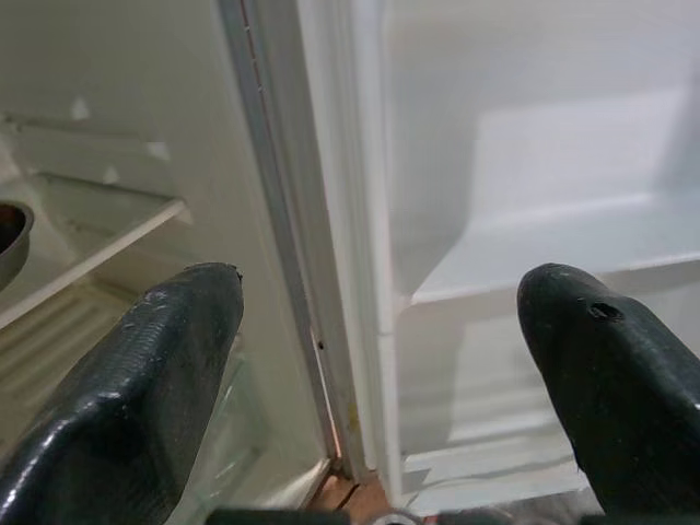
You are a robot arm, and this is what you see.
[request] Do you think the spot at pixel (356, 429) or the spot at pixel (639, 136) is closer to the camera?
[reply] The spot at pixel (639, 136).
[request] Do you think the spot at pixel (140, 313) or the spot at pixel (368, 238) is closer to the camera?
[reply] The spot at pixel (140, 313).
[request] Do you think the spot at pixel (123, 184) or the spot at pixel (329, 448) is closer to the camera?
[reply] The spot at pixel (123, 184).
